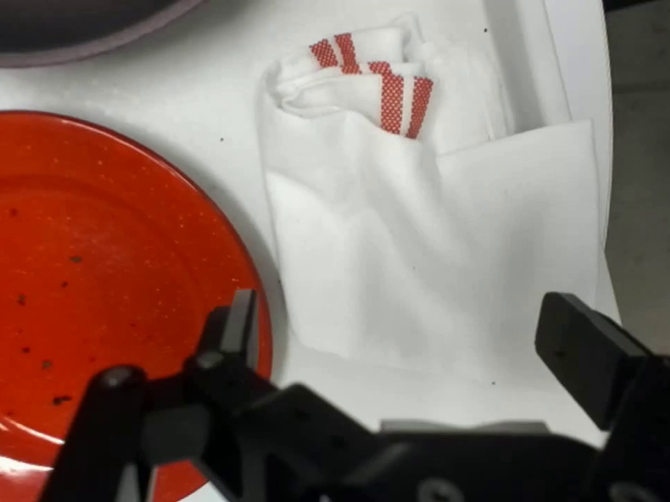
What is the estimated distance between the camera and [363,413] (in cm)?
31.9

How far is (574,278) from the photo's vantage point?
298mm

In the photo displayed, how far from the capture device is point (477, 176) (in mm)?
291

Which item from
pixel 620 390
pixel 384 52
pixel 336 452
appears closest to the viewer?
pixel 336 452

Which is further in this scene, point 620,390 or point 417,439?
point 620,390

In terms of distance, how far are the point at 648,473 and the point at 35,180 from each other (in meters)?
0.294

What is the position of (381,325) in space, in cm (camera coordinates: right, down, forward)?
(2.7, 4.3, 30.0)

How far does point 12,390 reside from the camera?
312 mm

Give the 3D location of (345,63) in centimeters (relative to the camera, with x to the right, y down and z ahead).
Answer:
(0.5, -9.6, 26.3)

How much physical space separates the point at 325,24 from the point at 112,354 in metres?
0.229

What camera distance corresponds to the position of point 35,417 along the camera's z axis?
0.317 metres

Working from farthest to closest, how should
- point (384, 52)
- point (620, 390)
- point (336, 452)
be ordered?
point (384, 52) > point (620, 390) > point (336, 452)

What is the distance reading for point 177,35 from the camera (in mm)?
266

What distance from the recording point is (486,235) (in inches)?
11.75

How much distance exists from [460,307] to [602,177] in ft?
0.357

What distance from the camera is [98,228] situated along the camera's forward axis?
0.934 feet

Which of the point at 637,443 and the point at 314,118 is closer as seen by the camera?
the point at 637,443

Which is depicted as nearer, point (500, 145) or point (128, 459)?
point (128, 459)

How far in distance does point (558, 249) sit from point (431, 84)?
12.1 cm

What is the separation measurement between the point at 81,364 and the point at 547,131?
0.988 feet

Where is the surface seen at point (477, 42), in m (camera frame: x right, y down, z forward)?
(0.075, -0.111, 0.278)

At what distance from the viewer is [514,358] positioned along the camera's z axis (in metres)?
0.305

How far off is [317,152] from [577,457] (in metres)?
0.216
